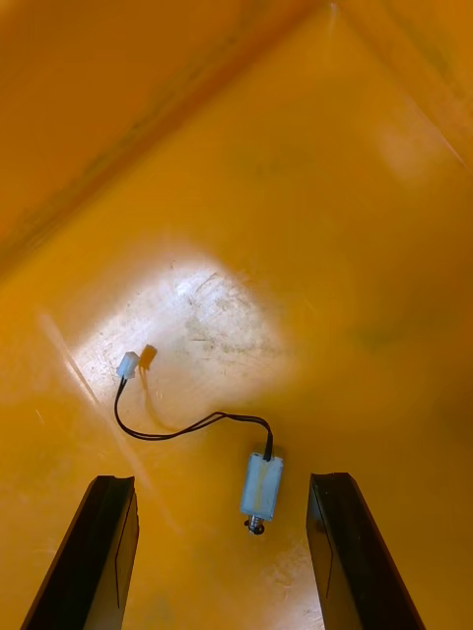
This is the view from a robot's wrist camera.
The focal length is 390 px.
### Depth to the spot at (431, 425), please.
0.123m

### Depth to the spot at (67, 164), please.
0.129m

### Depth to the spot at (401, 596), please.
0.068m

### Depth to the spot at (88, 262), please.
0.146m

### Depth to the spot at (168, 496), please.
0.142m

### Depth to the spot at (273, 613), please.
0.136m

